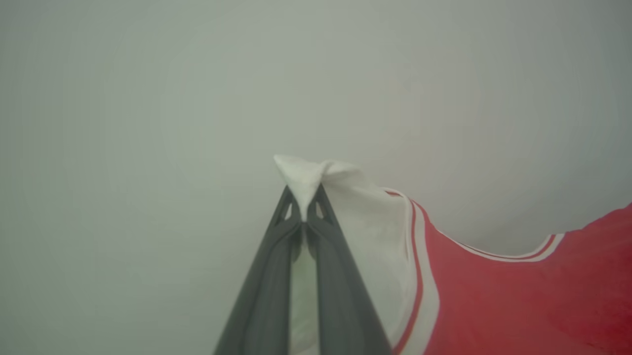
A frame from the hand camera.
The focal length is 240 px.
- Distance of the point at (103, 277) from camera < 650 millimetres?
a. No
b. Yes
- b
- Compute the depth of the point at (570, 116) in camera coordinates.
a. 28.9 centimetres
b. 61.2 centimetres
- a
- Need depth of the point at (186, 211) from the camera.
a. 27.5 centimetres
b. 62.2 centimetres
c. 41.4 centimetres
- a
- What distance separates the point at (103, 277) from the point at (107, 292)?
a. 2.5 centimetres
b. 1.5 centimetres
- a
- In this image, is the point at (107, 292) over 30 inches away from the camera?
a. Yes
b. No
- b
